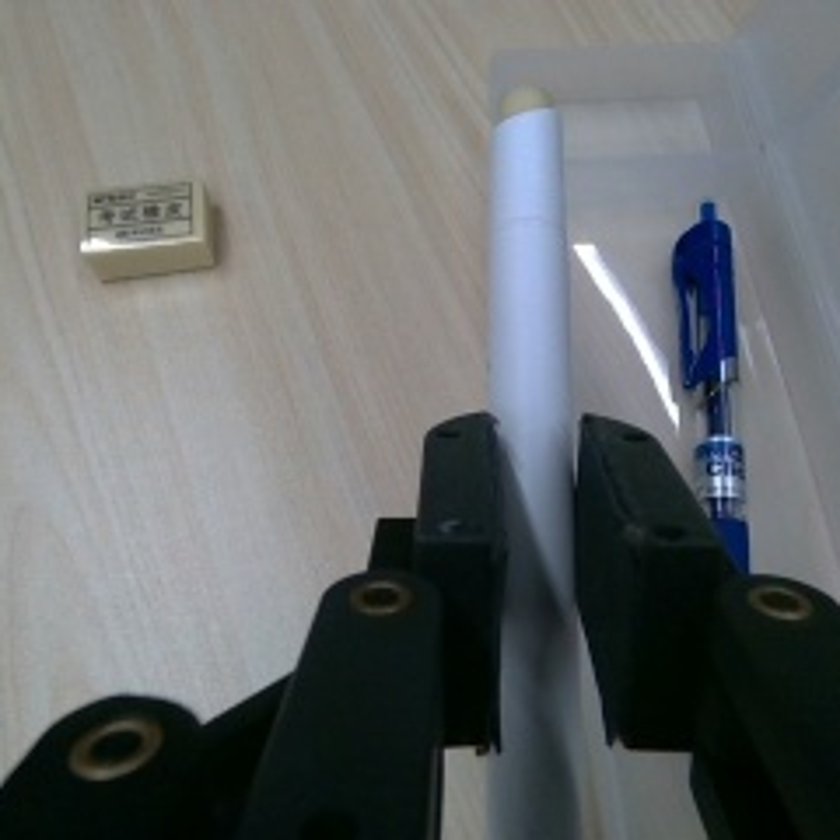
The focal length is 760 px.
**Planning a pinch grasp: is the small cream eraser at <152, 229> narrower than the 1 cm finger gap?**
no

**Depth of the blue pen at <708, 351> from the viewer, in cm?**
Maybe 19 cm.

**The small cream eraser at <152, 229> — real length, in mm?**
About 33 mm, I think.

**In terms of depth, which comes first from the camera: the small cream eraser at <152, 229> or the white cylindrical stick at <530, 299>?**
The nearer one is the white cylindrical stick.

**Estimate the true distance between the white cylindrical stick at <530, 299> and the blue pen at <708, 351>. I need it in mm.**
Just about 114 mm.

